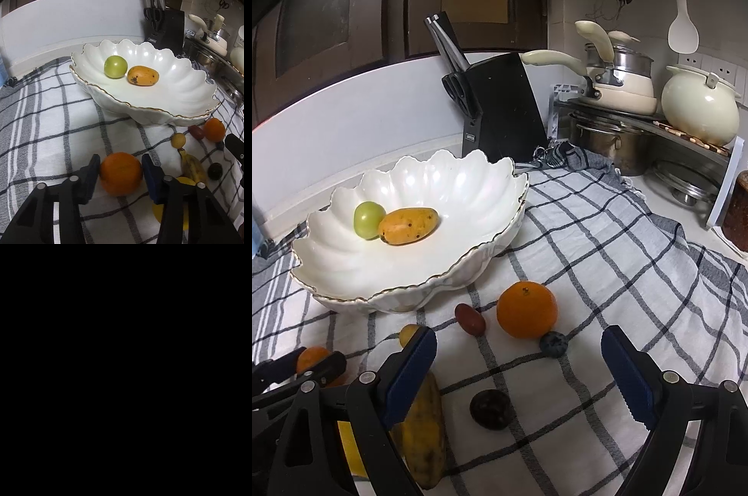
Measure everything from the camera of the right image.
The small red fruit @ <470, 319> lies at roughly 18 cm from the camera.
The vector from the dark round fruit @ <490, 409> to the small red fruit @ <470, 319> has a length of 7 cm.
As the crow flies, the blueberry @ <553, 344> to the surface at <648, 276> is 14 cm.
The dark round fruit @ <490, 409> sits 12 cm from the camera.
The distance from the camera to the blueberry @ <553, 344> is 16 cm.
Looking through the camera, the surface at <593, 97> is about 36 cm away.
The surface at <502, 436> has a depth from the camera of 12 cm.
